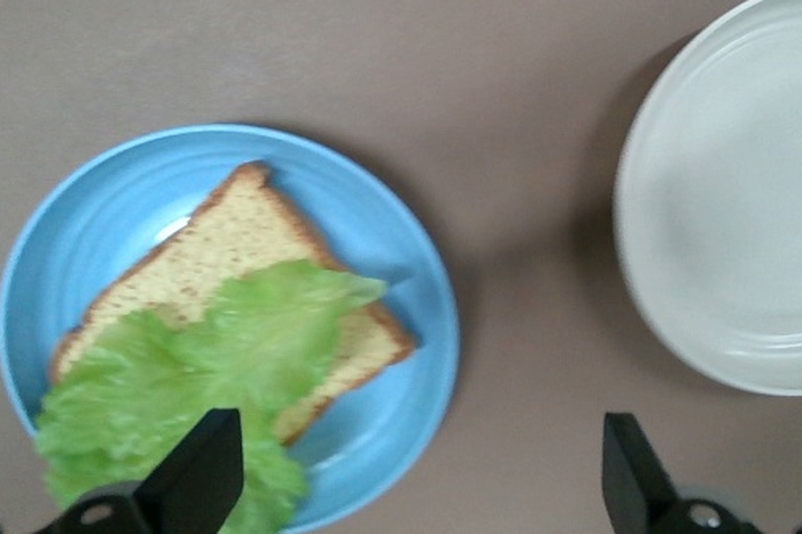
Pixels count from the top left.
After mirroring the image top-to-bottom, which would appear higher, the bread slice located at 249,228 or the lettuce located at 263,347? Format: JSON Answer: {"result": "the lettuce"}
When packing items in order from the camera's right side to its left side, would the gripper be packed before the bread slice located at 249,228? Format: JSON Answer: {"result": "yes"}
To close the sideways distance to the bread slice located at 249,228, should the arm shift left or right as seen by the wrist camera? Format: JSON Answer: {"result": "left"}
